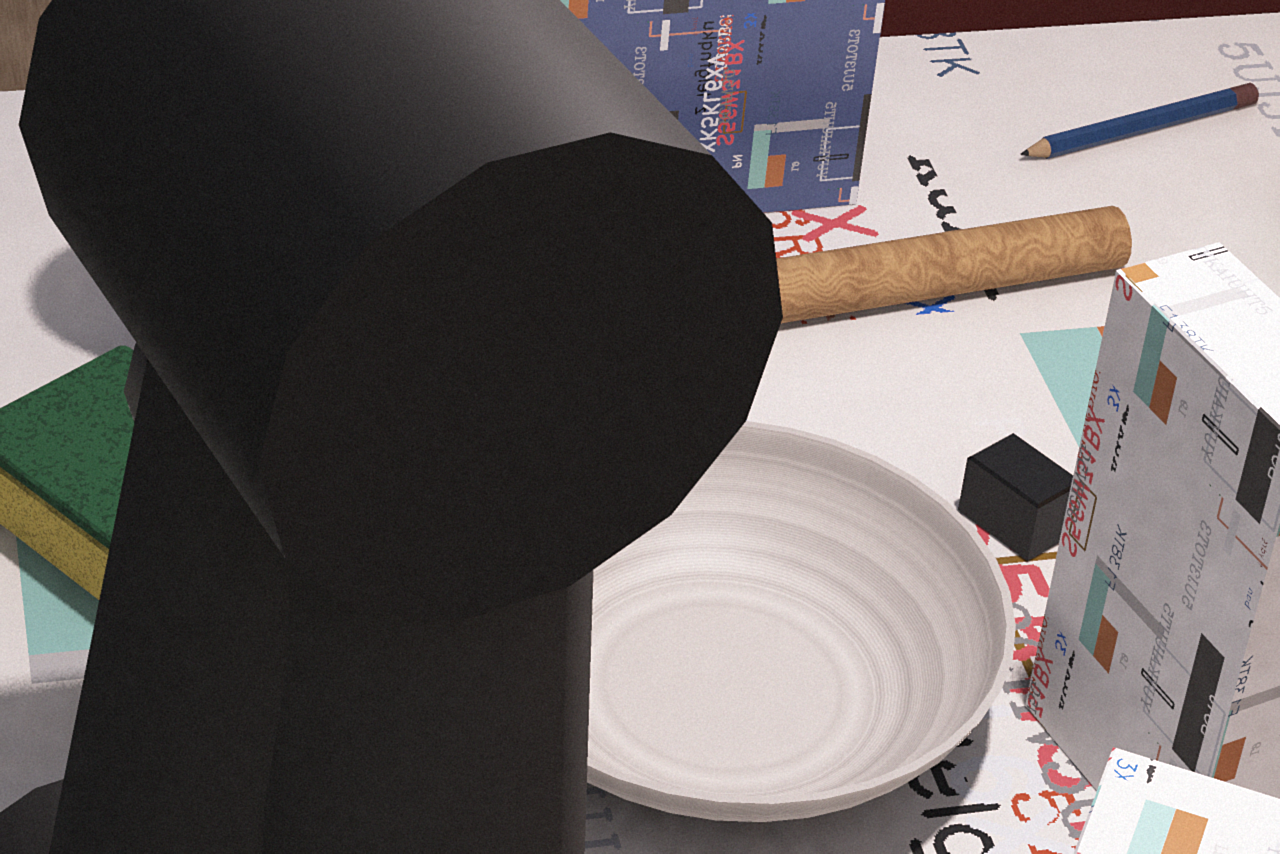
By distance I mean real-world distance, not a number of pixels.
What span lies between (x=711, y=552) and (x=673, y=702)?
7.1cm

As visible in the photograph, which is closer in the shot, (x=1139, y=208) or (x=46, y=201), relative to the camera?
(x=46, y=201)

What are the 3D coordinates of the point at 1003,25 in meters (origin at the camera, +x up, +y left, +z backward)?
(0.343, -0.310, -2.611)

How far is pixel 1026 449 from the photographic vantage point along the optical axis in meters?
1.092

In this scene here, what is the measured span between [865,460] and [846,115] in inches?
8.39

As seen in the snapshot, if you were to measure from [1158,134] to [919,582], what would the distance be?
346 millimetres

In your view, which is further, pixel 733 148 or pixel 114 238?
pixel 733 148

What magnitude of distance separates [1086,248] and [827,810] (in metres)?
0.346

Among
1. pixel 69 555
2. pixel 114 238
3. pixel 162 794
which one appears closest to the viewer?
pixel 114 238

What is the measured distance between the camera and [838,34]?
1193 millimetres

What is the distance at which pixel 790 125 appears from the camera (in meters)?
1.215

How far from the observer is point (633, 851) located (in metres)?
0.964

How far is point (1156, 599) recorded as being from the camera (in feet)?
3.075

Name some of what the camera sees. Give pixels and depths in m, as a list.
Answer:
- pencil (1144,121): 1.300 m

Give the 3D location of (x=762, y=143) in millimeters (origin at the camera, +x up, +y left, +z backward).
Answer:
(113, -49, -1217)

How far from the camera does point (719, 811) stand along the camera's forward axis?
929 mm

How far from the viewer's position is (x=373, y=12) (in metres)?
0.498

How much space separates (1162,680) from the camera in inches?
37.23
